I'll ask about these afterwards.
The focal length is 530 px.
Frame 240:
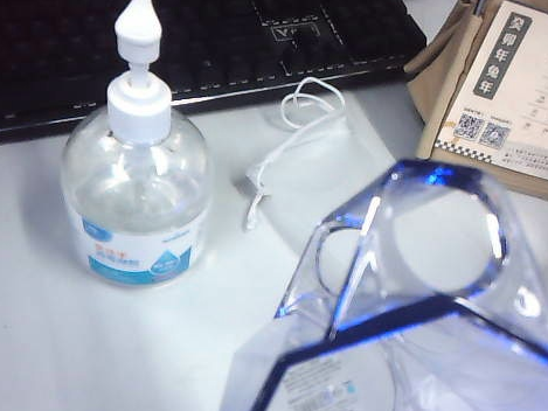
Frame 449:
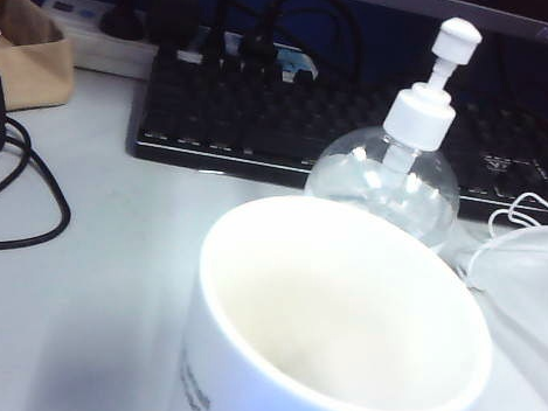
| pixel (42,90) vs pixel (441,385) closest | Pixel (441,385). |
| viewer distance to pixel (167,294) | 11.4 inches. |
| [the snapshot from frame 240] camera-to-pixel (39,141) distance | 15.2 inches. |
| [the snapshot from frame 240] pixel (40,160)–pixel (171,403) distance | 7.8 inches. |
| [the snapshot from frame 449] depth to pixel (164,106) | 15.7 inches. |
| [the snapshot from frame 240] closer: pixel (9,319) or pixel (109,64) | Pixel (9,319). |
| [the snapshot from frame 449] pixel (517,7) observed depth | 17.4 inches. |
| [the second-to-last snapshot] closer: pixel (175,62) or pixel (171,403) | Pixel (171,403). |
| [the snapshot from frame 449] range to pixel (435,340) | 6.4 inches. |
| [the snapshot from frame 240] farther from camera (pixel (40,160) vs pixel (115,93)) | Pixel (40,160). |
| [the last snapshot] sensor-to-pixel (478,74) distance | 23.3 inches. |
